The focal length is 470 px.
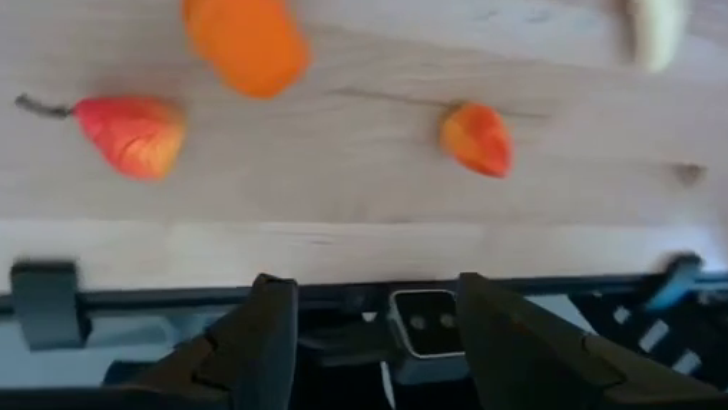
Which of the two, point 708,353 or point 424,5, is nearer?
point 424,5

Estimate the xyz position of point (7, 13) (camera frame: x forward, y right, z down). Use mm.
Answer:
(138, -113, -61)

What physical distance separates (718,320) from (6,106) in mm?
658

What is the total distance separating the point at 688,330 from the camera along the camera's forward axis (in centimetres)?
55.5

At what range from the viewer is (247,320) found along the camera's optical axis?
7.8 cm

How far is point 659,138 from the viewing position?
0.27m

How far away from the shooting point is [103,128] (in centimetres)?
14.8

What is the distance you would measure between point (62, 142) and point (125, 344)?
0.417ft

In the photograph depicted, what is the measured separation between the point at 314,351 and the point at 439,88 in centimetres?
14.6

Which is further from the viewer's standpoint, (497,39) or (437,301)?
(437,301)

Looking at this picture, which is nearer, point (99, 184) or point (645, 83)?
point (99, 184)

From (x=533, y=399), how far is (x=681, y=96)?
0.811ft

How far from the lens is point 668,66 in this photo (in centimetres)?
24.0

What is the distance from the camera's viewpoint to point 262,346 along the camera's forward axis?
7.1 cm

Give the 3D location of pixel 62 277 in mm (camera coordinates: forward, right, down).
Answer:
(199, -136, 33)

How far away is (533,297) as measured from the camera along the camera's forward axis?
13.00 inches

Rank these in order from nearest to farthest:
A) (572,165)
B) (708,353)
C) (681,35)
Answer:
(681,35)
(572,165)
(708,353)

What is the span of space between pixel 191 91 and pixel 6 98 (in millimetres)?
63

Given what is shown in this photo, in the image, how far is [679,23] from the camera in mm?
225

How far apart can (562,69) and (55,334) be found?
272mm

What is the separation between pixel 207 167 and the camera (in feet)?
0.64

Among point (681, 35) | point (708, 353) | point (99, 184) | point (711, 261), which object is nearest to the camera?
point (99, 184)

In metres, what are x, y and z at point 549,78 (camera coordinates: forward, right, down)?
(0.222, 0.086, -0.059)
